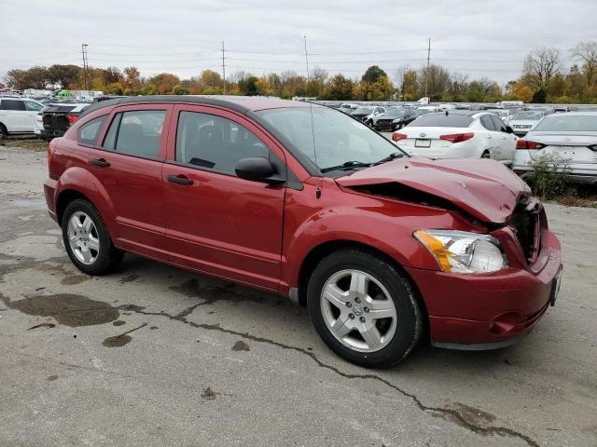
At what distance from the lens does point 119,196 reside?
4.45 metres

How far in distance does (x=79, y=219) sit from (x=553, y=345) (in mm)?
4208

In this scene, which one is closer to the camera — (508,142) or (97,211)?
(97,211)

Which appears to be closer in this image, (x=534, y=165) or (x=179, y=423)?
(x=179, y=423)

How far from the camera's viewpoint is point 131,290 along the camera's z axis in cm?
461

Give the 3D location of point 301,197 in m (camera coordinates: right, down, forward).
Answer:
(0.02, -0.17, 3.38)

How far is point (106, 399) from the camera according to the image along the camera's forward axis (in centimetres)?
291

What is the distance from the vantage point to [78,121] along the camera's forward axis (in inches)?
202

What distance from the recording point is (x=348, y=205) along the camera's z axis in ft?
10.5

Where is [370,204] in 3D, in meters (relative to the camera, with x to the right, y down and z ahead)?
(0.44, -0.12, 3.15)

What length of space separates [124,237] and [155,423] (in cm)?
218

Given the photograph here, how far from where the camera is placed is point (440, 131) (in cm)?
977

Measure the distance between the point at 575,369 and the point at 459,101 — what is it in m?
77.7

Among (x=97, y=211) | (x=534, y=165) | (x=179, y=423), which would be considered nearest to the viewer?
(x=179, y=423)

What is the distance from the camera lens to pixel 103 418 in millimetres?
2736

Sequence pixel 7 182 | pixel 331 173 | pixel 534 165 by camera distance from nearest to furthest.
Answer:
pixel 331 173
pixel 534 165
pixel 7 182

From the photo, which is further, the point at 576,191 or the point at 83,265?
the point at 576,191

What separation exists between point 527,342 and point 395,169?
1.55 m

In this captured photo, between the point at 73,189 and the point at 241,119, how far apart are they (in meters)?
2.00

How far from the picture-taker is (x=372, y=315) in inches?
124

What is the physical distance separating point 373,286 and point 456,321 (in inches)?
21.1

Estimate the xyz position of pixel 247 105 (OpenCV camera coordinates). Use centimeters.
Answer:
(-39, -90, 392)

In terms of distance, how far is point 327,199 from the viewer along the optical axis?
3.29 m
